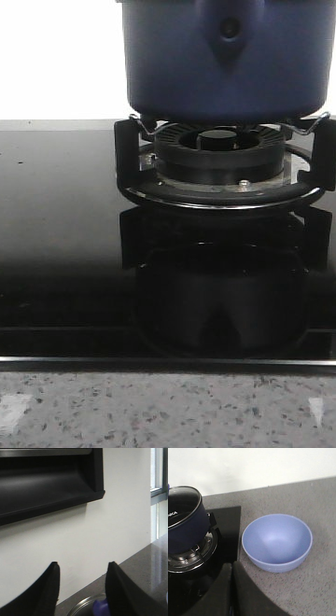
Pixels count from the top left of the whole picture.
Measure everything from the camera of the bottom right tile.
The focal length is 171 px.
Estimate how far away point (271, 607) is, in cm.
6.6
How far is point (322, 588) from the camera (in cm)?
35.0
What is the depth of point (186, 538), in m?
0.387
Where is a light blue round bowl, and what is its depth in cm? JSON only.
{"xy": [277, 543], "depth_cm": 44.5}
